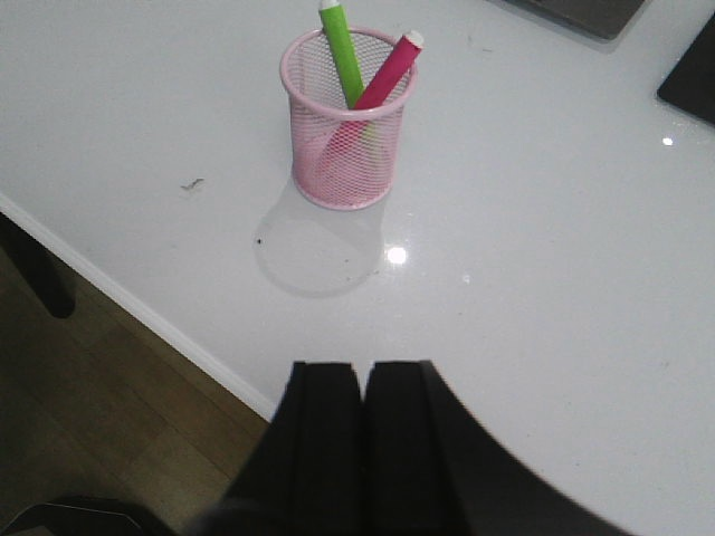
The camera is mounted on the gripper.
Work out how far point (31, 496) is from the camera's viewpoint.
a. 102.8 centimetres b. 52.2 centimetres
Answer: a
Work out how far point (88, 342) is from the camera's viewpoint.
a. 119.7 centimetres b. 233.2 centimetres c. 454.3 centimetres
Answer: a
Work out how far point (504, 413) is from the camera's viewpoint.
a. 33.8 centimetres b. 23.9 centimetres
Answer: a
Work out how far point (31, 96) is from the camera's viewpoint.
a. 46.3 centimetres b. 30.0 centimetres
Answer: a
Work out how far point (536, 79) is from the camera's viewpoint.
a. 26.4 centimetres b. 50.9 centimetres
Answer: b
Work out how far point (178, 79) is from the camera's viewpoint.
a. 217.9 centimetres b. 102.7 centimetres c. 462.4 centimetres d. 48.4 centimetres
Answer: d
